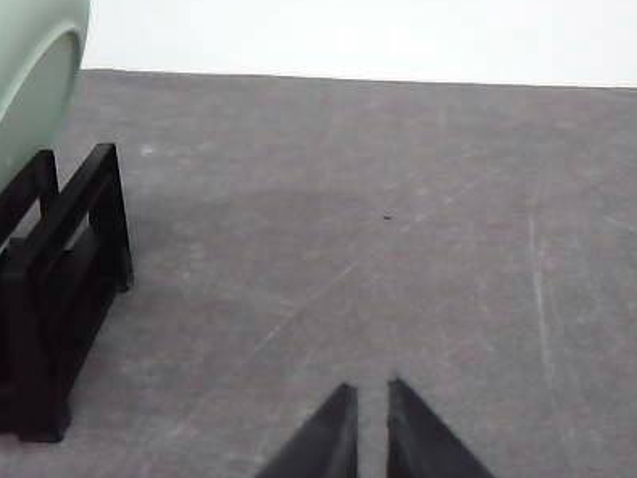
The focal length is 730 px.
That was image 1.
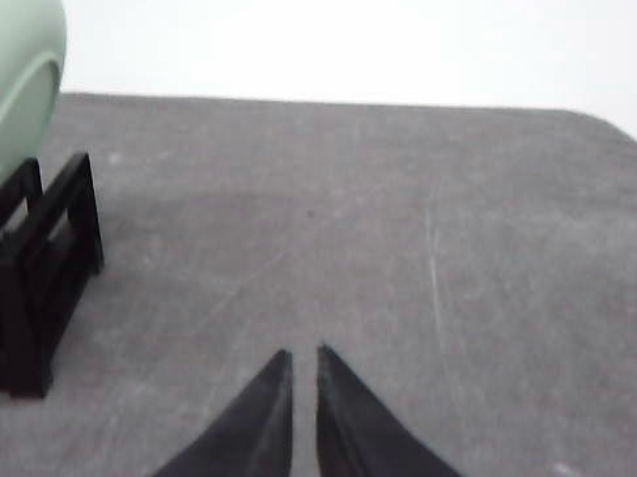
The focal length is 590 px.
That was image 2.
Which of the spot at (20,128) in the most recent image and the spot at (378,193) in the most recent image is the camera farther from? the spot at (378,193) in the most recent image
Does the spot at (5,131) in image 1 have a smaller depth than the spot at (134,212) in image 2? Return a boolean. true
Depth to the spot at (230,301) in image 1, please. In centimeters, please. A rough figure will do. 38 cm
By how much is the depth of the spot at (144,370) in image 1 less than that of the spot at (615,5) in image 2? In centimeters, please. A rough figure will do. 35 cm
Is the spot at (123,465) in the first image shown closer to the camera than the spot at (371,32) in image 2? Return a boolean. true
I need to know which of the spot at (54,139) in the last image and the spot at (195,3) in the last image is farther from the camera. the spot at (195,3) in the last image
